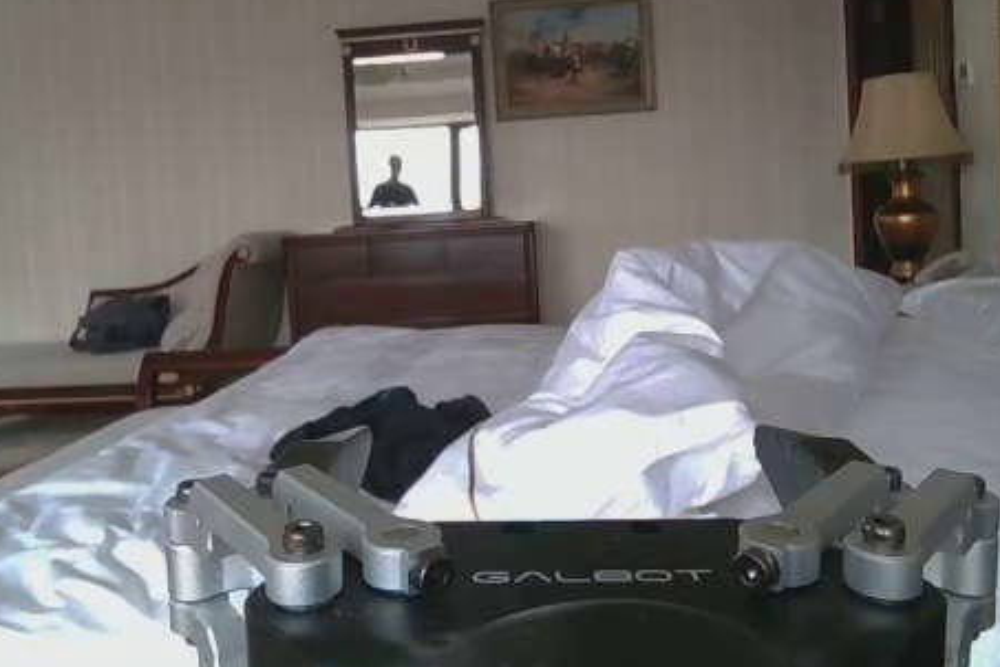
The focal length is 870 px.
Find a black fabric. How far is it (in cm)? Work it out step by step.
Location: (124, 323)
Edge pixels: (76, 329), (169, 319)
Apparent size = √((169 - 76)² + (329 - 319)²) = 94 px
True size ≈ 41.3 cm
Depth = focal length · true size / apparent size = 870 · 41.3 / 94 = 382.2 cm
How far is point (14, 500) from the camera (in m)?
1.08
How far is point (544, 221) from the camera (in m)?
4.37
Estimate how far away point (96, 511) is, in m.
1.01
